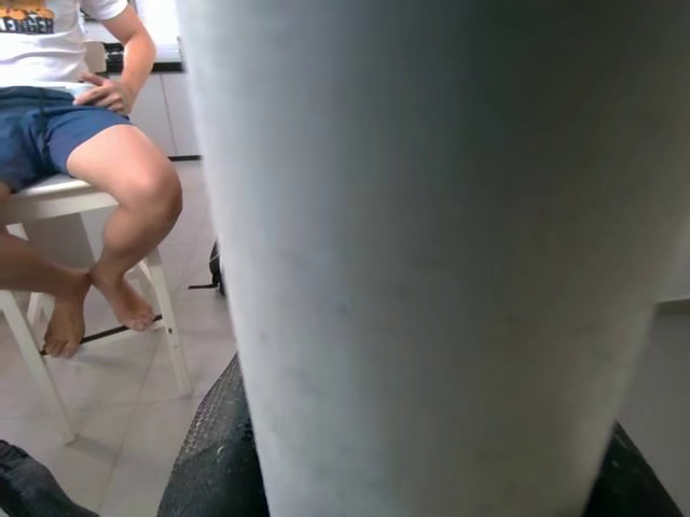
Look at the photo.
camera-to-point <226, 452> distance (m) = 0.065
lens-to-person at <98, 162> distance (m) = 0.877
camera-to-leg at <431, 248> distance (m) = 0.053
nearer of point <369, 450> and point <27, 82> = point <369, 450>
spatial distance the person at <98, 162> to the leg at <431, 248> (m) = 0.992
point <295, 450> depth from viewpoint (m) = 0.066
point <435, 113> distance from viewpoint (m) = 0.048
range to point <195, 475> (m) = 0.063
